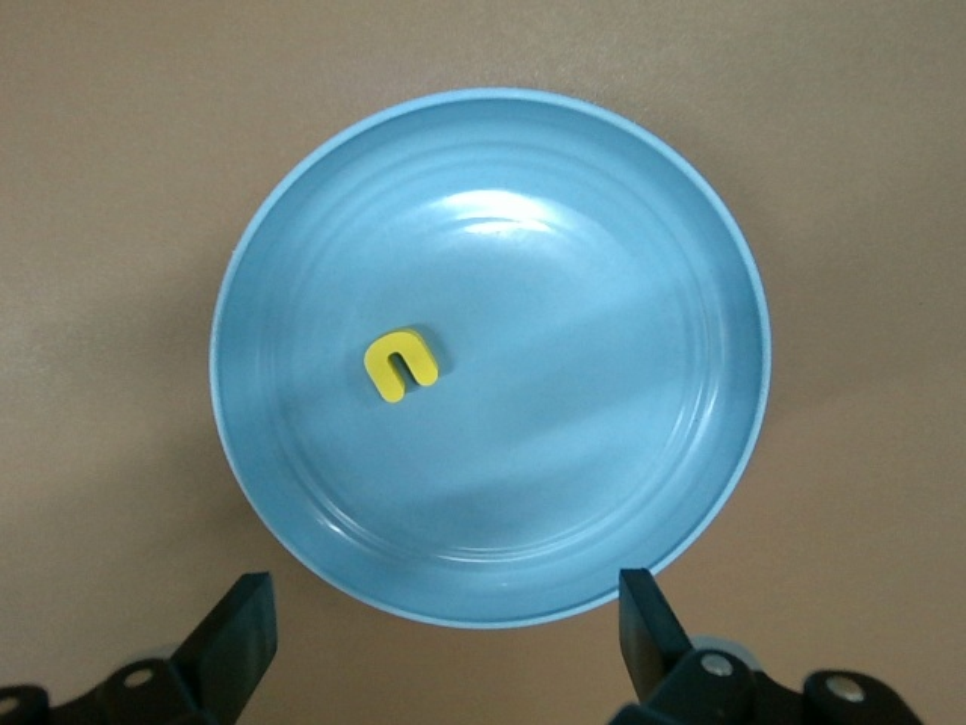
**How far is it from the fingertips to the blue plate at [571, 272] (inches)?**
It measures 4.6 in.

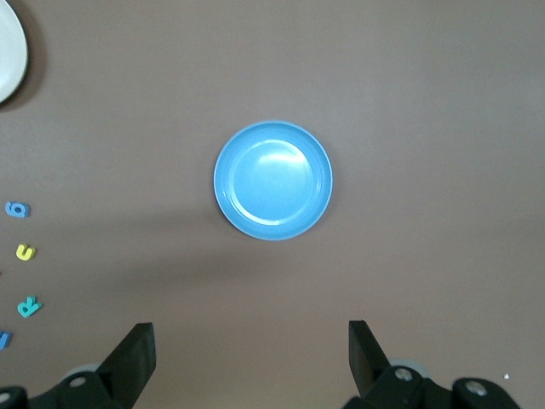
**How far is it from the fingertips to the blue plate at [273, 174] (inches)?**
It measures 16.5 in.

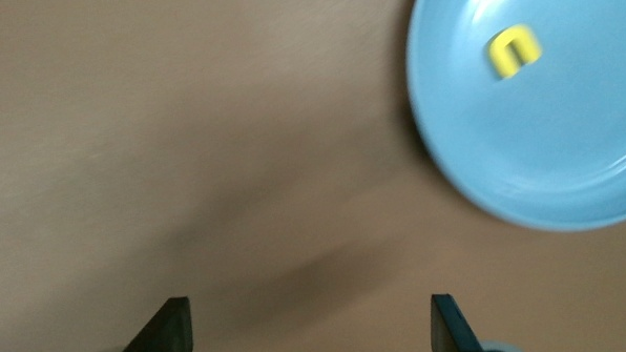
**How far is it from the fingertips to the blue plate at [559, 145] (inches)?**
It measures 6.9 in.

